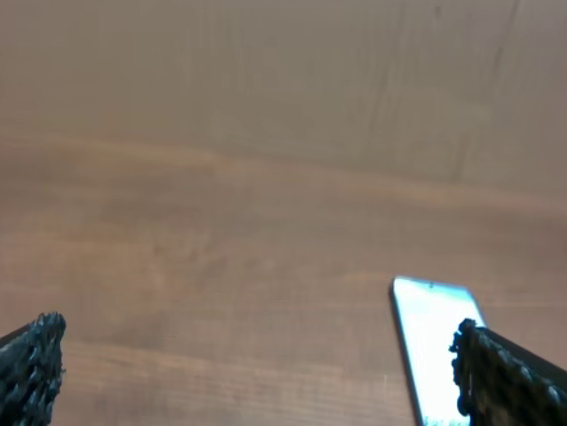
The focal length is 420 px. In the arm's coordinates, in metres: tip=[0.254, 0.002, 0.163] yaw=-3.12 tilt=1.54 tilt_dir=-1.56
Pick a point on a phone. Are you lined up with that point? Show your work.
Phone: pixel (433, 305)
Going straight down, the gripper lands: below the image
Gap right in the image: about 0.178 m
Gap up in the image: about 0.210 m
Image right, in the arm's axes = (cos(yaw), sin(yaw)) = (cos(-3.12), sin(-3.12)) = (-1.000, -0.022)
Image up, in the arm's axes = (-sin(yaw), cos(yaw)) = (0.022, -1.000)
Move = gap right * image right + gap up * image up = 0.178 * (-1.000, -0.022) + 0.210 * (0.022, -1.000) = (-0.173, -0.214) m
Goal = tip + move = (0.254, 0.002) + (-0.173, -0.214) = (0.081, -0.212) m
Length of the move = sqrt((-0.173)^2 + (-0.214)^2) = 0.275 m
Lined up (within 0.02 m)? 0.275 >= 0.02, so no
